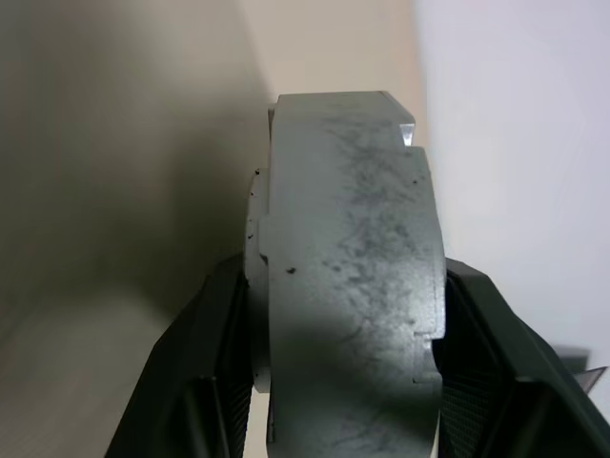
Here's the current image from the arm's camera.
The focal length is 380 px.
please estimate depth for the spot at pixel <414, 443>
A rough figure will do. Reply in plain English. Answer: About 0.06 metres from the camera.
please estimate depth for the round silver-grey metal puck seen at <349, 286>
A rough figure will do. Reply in plain English. Answer: About 0.06 metres from the camera.
please estimate depth for the spot at pixel <361, 374>
A rough figure will do. Reply in plain English. Answer: About 0.06 metres from the camera.
please estimate depth for the spot at pixel <289, 148>
A rough figure will do. Reply in plain English. Answer: About 0.07 metres from the camera.
